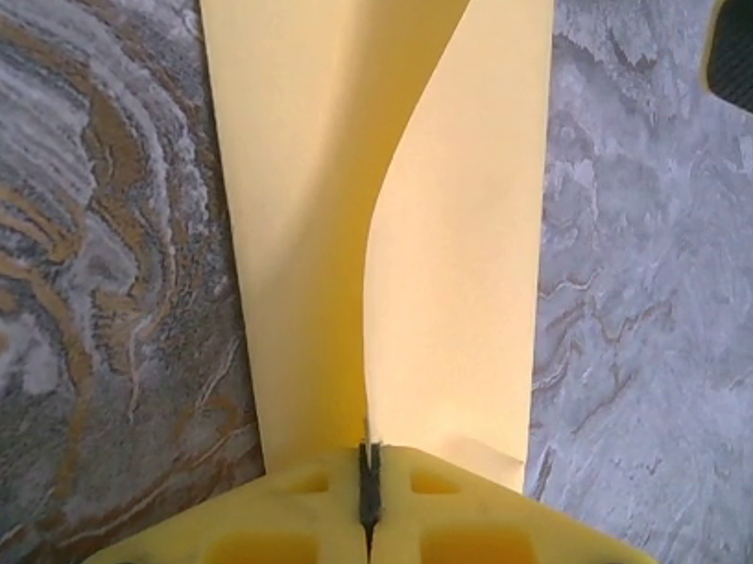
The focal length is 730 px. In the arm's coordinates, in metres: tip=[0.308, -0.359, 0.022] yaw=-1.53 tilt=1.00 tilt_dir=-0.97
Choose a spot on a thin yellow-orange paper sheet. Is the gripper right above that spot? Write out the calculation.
Thin yellow-orange paper sheet: pixel (379, 0)
Going straight down, the gripper lands at: (313, 475)
Offset right in the picture ≈ 0.009 m
Offset up in the picture ≈ 0.067 m
Picture right, in the arm's axes = (cos(yaw), sin(yaw)) = (cos(-1.53), sin(-1.53)) = (0.041, -0.999)
Picture up, in the arm's axes = (-sin(yaw), cos(yaw)) = (0.999, 0.041)
Move = offset right · picture right + offset up · picture up = 0.009 · (0.041, -0.999) + 0.067 · (0.999, 0.041) = (0.067, -0.006) m
Goal = tip + move = (0.308, -0.359) + (0.067, -0.006) = (0.375, -0.365) m
Length of the move = √(0.067² + (-0.006)²) = 0.067 m
Lined up (within 0.02 m)? 0.067 ≥ 0.02, so no
